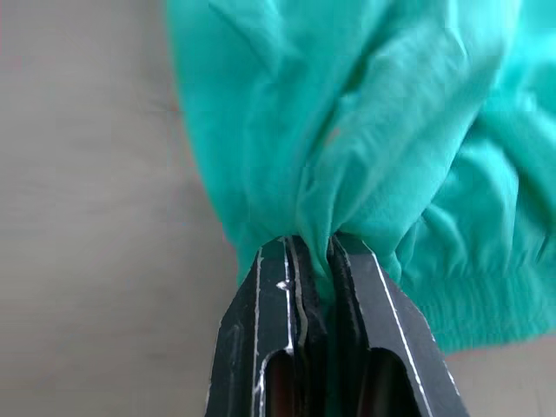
camera depth of the spot at pixel (89, 264) (inches):
4.5
true distance the spot at pixel (403, 186) to the spot at pixel (89, 264) (inches):
4.1
real distance the spot at pixel (532, 325) to the spot at pixel (539, 383) (inches):
0.9
